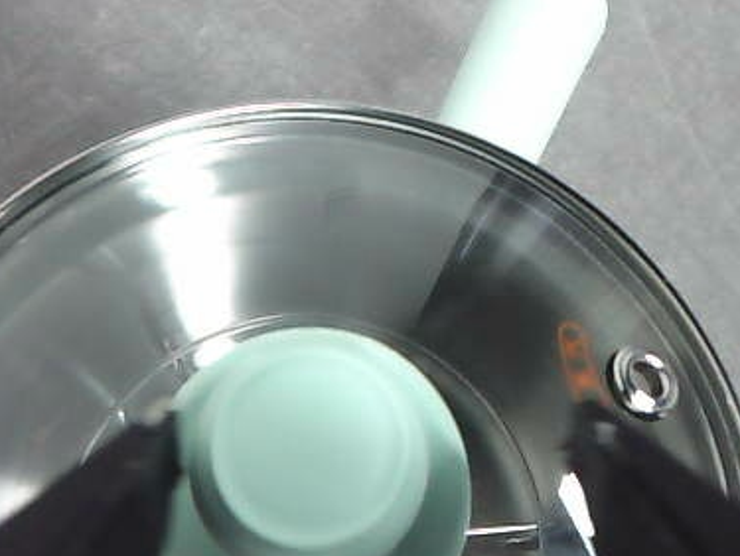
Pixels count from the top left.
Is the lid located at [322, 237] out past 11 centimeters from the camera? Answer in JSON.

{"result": true}

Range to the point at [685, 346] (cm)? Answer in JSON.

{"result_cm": 16.5}

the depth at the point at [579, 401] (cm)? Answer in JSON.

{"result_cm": 16.8}

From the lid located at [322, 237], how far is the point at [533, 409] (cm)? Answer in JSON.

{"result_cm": 5.3}

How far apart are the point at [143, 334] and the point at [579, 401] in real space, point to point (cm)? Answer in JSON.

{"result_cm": 8.4}

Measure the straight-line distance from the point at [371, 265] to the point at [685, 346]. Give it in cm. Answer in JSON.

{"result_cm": 6.1}

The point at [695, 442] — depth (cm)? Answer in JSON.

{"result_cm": 15.9}

